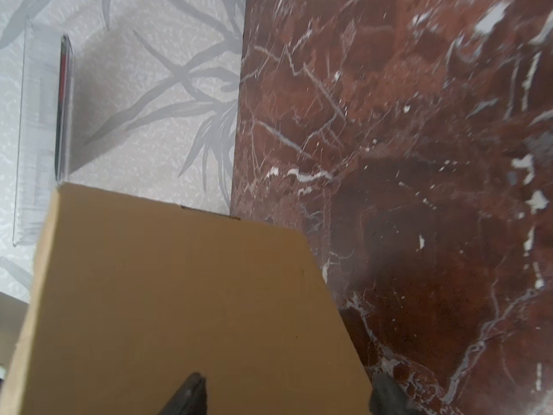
- Which of the surface at <331, 217> and the surface at <160, 347> is at the greater distance from the camera?
= surface at <331, 217>
- Give the 3D distance separating the surface at <76, 41> and the surface at <78, 254>. [cm]
= 66.6
- Does the surface at <76, 41> or the surface at <377, 244> sit farther from the camera?
= surface at <76, 41>
- Estimate the true distance between the surface at <377, 244> and the surface at <153, 124>. [cm]
= 59.8
